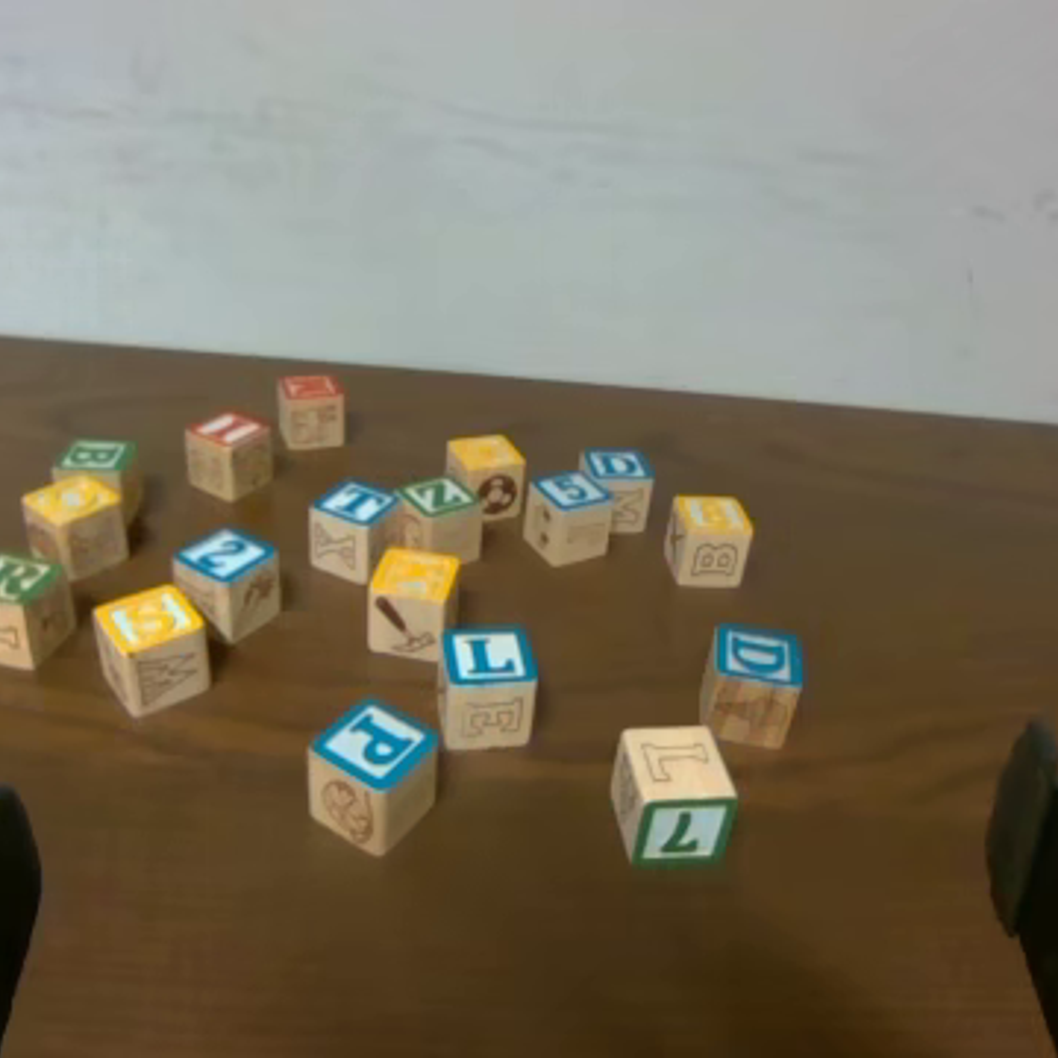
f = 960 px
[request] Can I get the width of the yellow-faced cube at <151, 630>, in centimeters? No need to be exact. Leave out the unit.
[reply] 4
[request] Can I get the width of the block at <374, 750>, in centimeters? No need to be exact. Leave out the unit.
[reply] 4
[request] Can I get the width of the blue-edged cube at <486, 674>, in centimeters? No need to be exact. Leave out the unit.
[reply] 3
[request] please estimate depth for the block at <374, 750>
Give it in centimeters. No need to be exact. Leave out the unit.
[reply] 29
